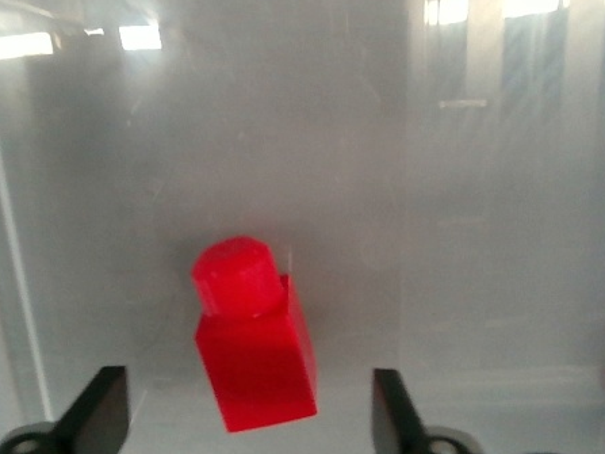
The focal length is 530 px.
Prompt: The red block @ <251, 347> or the spot at <80, 359>, which one's closer? Tell me briefly.
Response: The red block @ <251, 347> is nearer the lens.

Prompt: The spot at <294, 366> or the spot at <539, 277>, which one's closer? Tell me briefly.
Response: The spot at <294, 366> is nearer the lens.

Prompt: i need the depth for the spot at <404, 221>
Answer in cm. Tell me briefly.
Response: Depth: 18.5 cm.

Prompt: Looking at this photo, what's the depth of the spot at <302, 332>? Answer in cm. Tell me briefly.
Response: Looks like 17.7 cm.

Prompt: i need the depth for the spot at <46, 283>
Answer in cm. Tell me briefly.
Response: Roughly 19.3 cm from the viewpoint.

Prompt: What's the z-distance of the spot at <43, 296> from the camera? Answer in cm. Tell me briefly.
Response: Somewhere near 19.4 cm.

